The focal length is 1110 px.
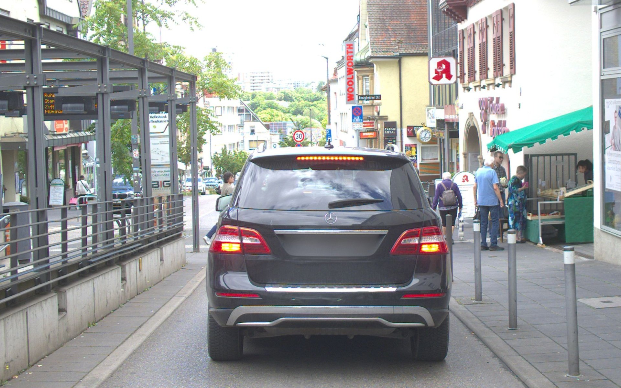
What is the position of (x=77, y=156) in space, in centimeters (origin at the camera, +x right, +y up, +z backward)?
(-1162, 168, -5568)

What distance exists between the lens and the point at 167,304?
12.8 metres

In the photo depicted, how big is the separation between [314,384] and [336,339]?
384mm

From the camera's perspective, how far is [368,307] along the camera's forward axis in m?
7.99

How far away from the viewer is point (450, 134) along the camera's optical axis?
4870 cm

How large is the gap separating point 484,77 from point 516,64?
13.2 ft

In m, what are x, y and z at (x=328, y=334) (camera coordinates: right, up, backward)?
(0.15, -1.04, -8.05)

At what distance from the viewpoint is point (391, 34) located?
195 ft

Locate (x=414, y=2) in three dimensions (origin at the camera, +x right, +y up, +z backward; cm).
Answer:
(577, 1016, -6050)

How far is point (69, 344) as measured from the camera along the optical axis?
31.3 feet

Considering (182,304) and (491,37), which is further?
(491,37)

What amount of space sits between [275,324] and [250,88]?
18.8m

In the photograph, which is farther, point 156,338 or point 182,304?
point 182,304

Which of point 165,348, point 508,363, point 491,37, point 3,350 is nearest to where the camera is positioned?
point 3,350

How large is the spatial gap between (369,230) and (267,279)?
2.68ft

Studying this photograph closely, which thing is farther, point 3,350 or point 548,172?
point 548,172

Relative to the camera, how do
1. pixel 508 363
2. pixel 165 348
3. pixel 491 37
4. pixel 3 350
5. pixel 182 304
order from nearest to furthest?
pixel 3 350, pixel 508 363, pixel 165 348, pixel 182 304, pixel 491 37

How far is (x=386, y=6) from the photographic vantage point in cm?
6033

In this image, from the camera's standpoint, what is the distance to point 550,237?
68.4 feet

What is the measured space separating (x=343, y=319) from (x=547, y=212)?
1604 cm

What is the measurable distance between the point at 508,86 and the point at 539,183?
313cm

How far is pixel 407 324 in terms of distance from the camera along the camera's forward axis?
8.01 meters

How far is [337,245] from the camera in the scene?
26.5 ft
